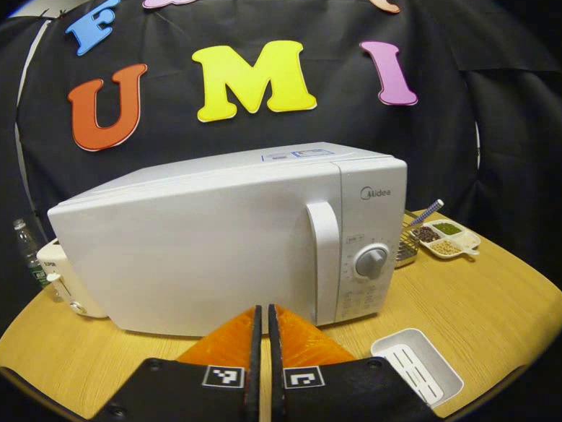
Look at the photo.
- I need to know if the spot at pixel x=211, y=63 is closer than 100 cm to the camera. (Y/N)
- Y.
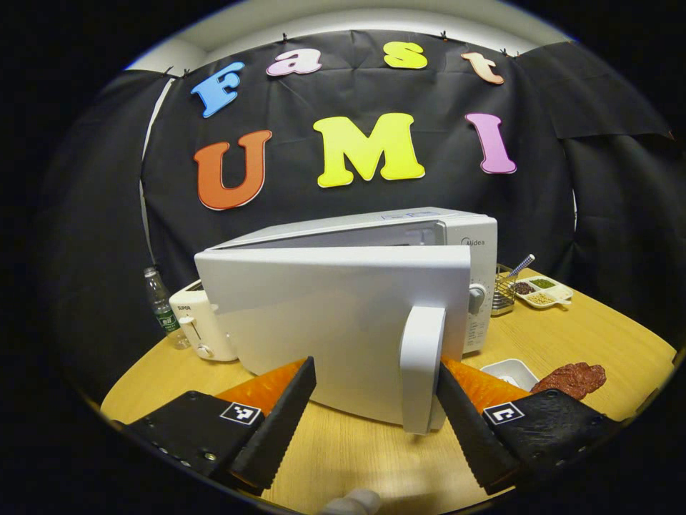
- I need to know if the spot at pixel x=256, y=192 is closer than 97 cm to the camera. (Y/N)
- Y.
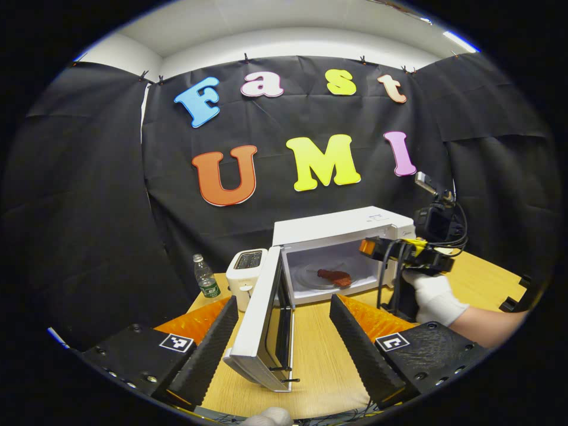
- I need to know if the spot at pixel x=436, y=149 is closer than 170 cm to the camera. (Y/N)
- Y.
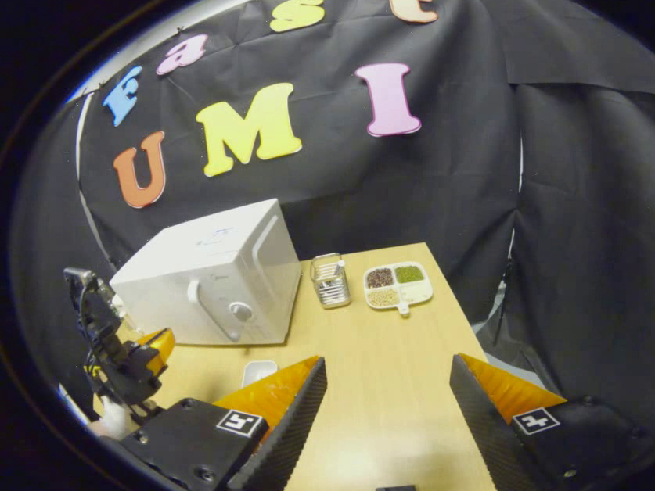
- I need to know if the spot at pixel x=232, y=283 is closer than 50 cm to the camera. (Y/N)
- Y.
